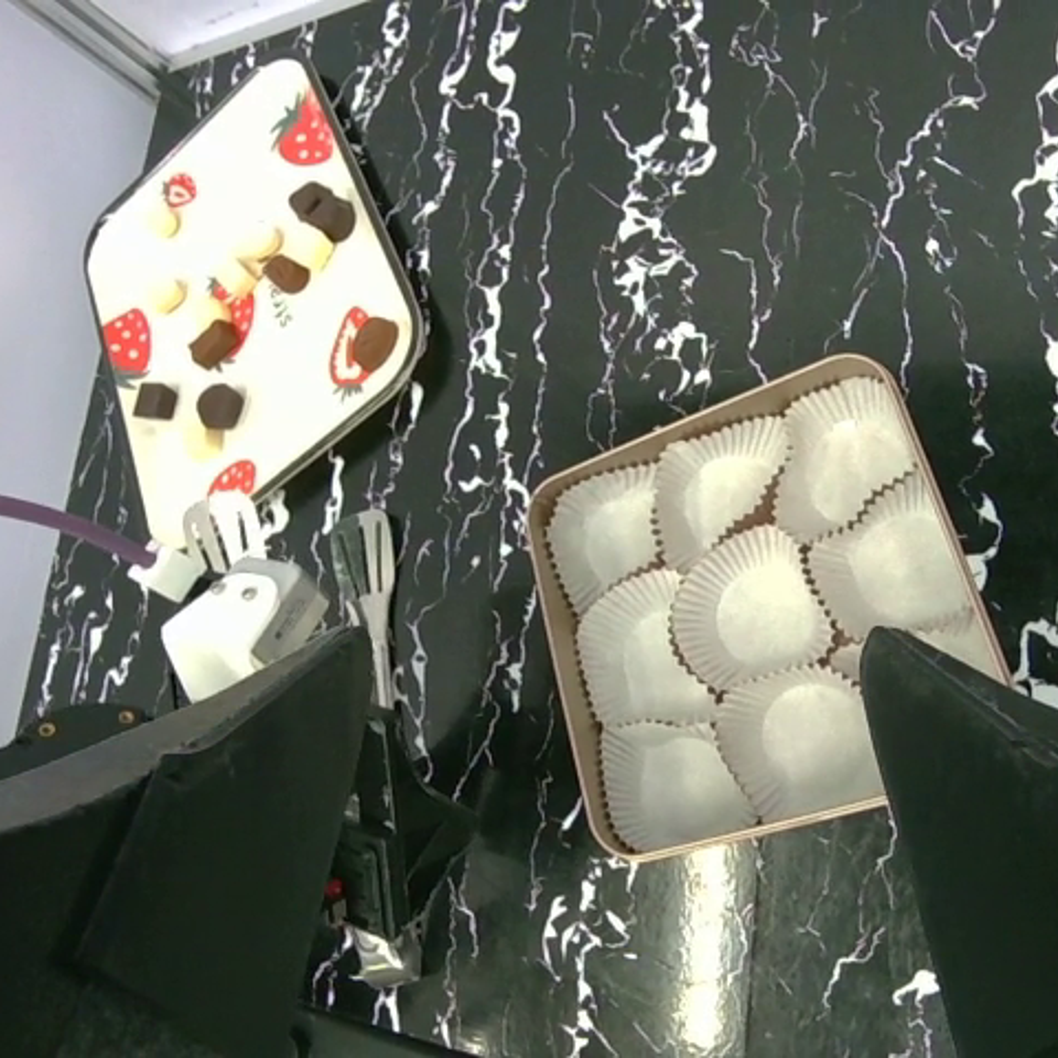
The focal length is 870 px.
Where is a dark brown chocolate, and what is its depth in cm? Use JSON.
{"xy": [221, 340], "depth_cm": 63.3}
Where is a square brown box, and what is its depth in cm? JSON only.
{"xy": [770, 397], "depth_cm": 39.9}
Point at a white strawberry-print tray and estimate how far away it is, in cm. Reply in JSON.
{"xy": [270, 142], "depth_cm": 67.0}
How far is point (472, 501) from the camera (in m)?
0.51
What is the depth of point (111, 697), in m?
0.61
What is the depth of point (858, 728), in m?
0.36
